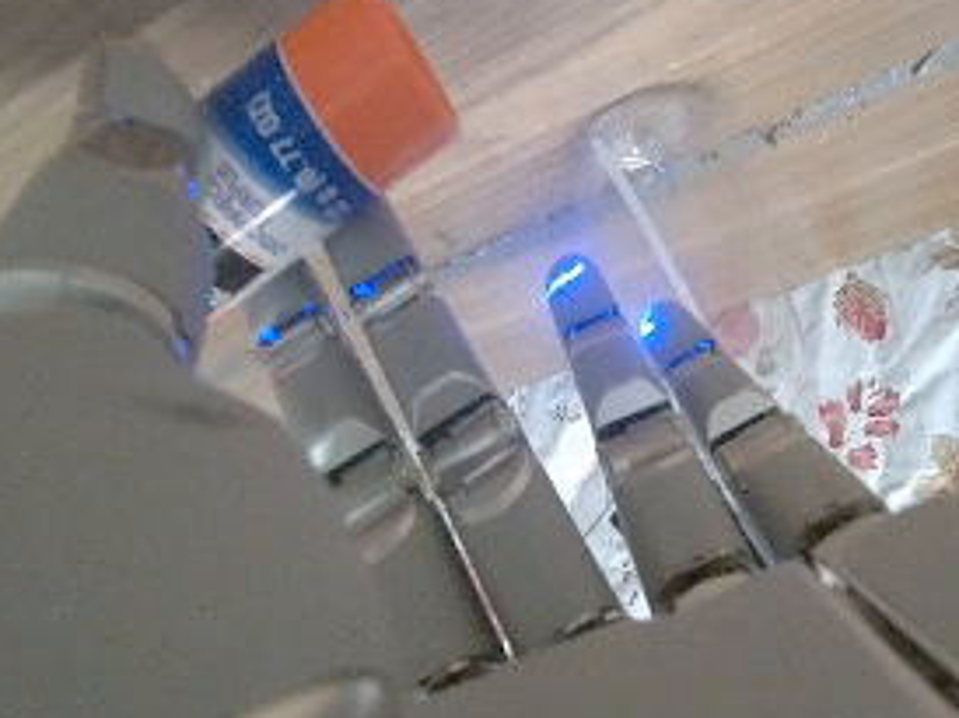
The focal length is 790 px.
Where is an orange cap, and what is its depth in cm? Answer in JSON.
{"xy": [358, 64], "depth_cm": 11.9}
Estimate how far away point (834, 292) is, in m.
0.549
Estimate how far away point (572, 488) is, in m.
0.605
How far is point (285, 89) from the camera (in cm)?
11.8
